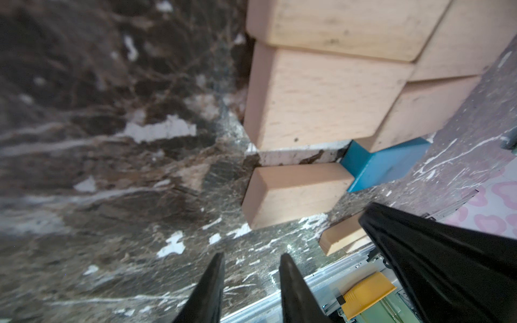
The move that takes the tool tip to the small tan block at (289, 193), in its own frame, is 1.7 centimetres to the right, 3.7 centimetres up and 0.8 centimetres forward.
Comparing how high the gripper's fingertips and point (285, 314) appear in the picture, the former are higher.
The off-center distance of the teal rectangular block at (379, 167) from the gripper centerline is 7.4 centimetres to the right.
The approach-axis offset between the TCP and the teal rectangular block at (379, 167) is 3.0 centimetres.
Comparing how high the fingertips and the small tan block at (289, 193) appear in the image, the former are lower.
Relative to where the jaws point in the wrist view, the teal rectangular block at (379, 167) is 3.8 centimetres up.
